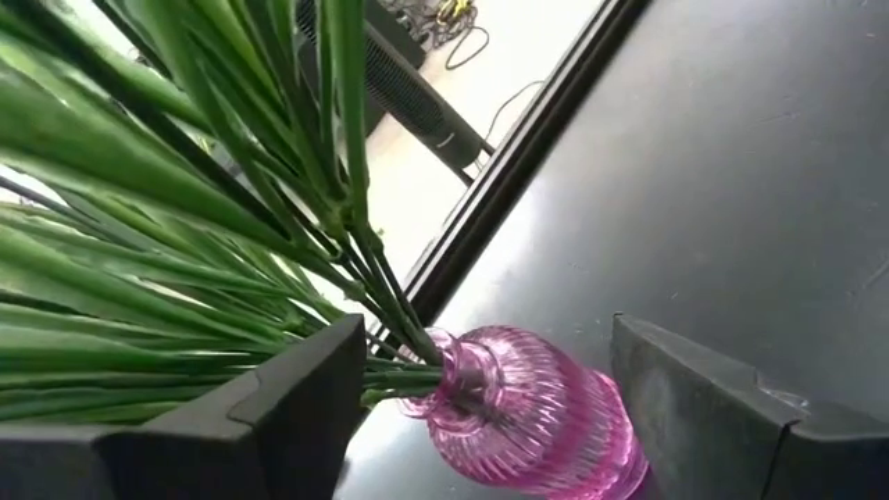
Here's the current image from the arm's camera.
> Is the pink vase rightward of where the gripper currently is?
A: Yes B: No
A
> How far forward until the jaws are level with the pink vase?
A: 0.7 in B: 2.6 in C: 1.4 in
A
